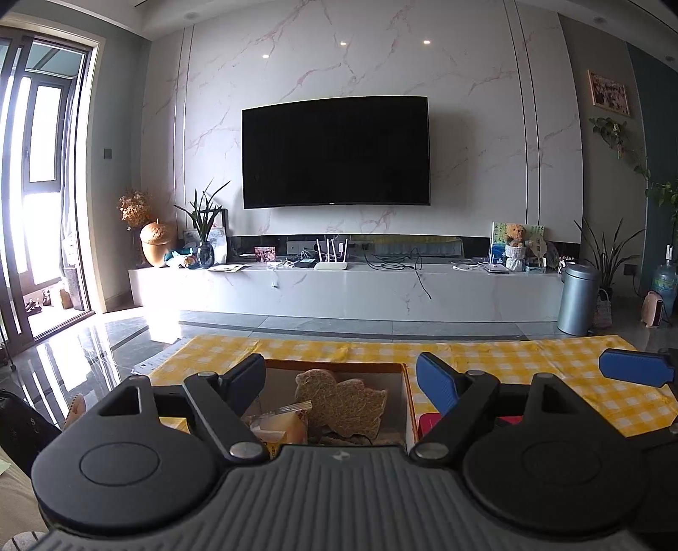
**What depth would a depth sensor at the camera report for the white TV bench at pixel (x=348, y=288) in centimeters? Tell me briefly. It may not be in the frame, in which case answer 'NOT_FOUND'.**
Maybe 183 cm.

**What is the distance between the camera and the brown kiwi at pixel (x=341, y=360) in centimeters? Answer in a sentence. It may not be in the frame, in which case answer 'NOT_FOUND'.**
NOT_FOUND

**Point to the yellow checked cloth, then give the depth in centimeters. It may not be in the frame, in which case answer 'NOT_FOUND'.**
(x=509, y=365), 56 cm

